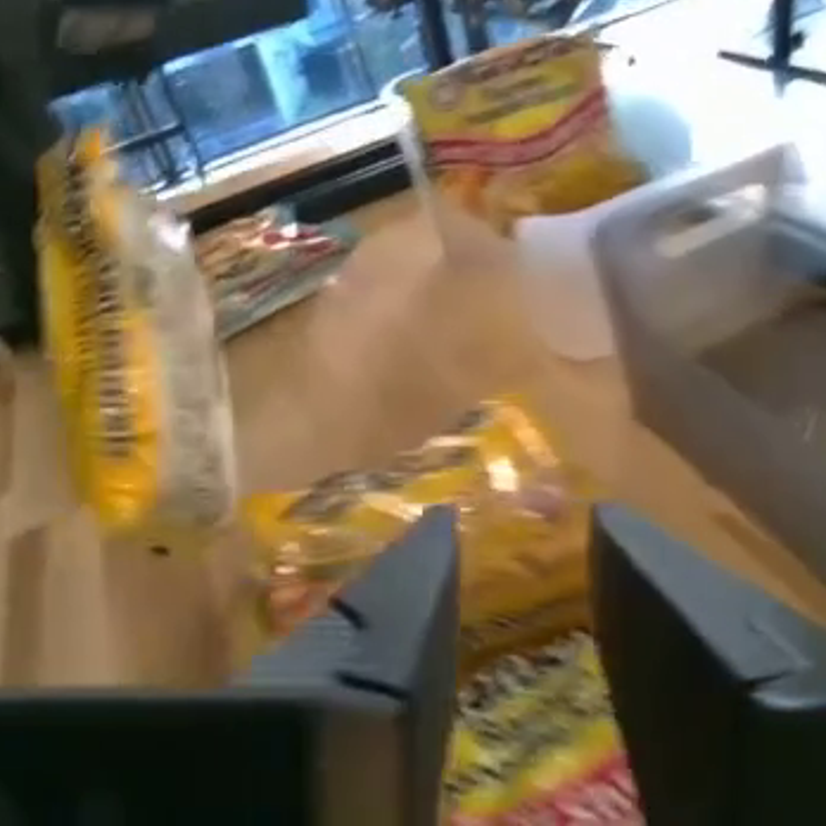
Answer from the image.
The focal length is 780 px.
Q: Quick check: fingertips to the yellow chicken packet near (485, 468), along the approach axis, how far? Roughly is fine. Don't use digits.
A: Sixteen centimetres
